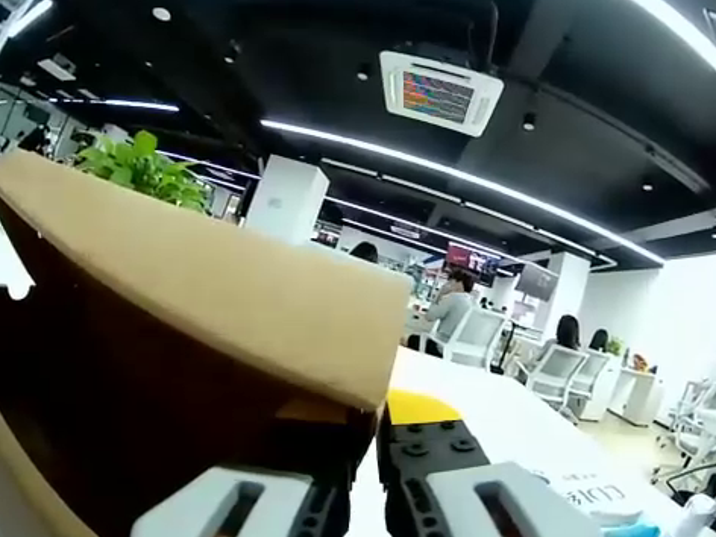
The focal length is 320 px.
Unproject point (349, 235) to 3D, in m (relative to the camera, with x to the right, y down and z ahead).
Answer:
(-0.123, -0.488, 4.776)

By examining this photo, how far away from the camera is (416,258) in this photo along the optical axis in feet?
15.620

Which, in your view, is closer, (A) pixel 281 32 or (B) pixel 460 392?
(B) pixel 460 392

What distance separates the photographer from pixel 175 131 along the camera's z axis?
4283 millimetres

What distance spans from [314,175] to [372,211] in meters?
1.011

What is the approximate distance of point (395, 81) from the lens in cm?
224.4

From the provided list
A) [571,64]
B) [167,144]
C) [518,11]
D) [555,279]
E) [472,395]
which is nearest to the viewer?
[472,395]

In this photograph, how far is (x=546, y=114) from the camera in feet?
7.415

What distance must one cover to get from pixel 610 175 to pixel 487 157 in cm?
152.9

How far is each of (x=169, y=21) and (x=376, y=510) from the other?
3.714 metres

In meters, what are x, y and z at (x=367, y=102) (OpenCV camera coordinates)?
(0.106, -1.726, 3.011)

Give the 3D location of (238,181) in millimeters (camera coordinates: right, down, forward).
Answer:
(-1864, -1342, 4616)

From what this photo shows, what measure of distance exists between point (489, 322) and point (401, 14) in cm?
238.8

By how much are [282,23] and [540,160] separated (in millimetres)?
2958

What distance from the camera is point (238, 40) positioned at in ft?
7.616

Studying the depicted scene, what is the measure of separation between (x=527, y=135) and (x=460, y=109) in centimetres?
91.1

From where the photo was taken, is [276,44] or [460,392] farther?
[276,44]

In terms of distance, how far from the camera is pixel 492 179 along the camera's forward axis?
3.831 meters

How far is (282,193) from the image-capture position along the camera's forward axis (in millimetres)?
4477

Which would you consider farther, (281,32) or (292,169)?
(292,169)

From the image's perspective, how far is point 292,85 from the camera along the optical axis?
9.807 ft

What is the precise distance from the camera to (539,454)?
40.6 cm

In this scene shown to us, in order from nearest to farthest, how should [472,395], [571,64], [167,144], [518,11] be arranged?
[472,395] → [518,11] → [571,64] → [167,144]
